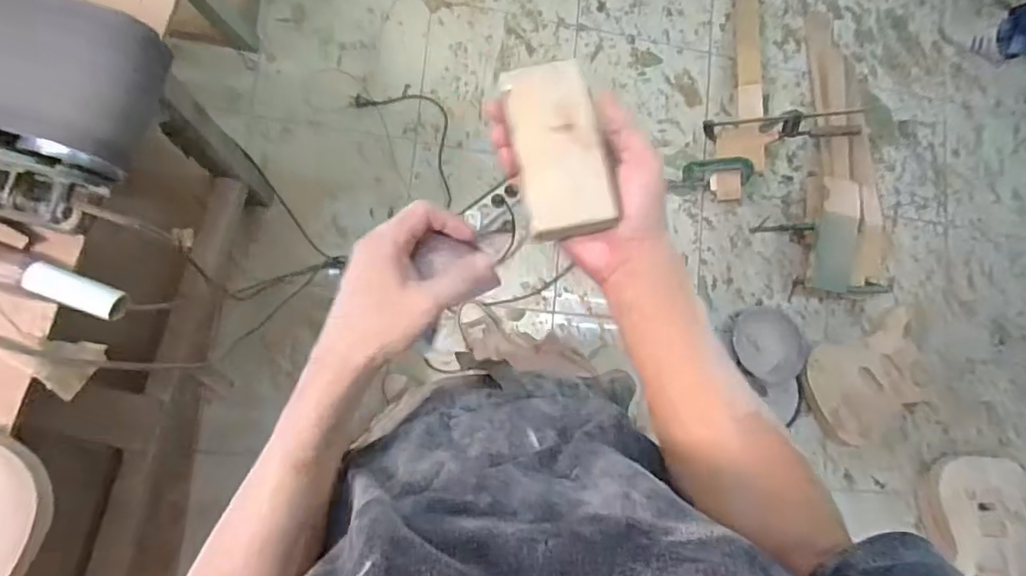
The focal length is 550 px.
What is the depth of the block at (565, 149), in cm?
38.5
